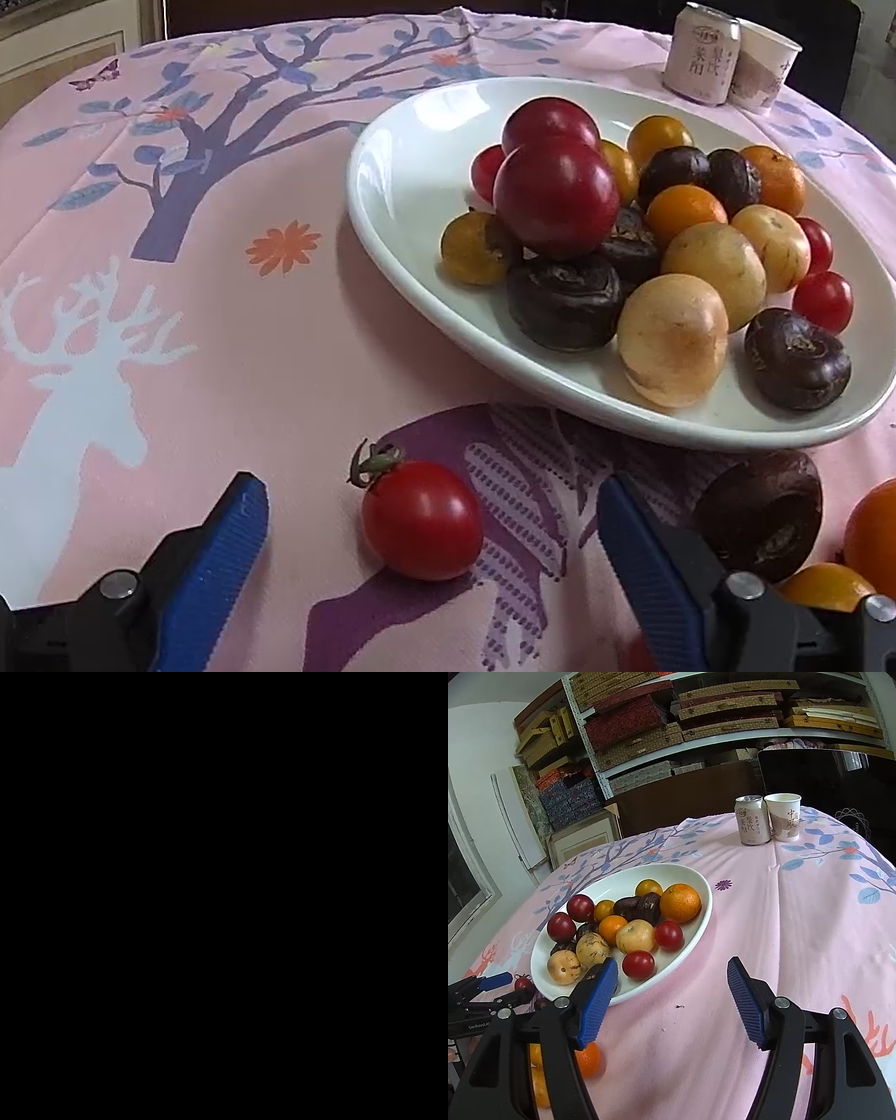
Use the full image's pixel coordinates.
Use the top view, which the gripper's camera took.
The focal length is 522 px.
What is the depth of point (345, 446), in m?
0.153
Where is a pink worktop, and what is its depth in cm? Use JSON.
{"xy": [269, 366], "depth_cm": 17.1}
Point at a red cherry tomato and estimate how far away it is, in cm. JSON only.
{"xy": [423, 519], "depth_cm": 11.4}
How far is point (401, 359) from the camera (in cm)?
17.4
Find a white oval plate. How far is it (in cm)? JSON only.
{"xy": [404, 187], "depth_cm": 21.7}
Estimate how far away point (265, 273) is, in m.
0.201
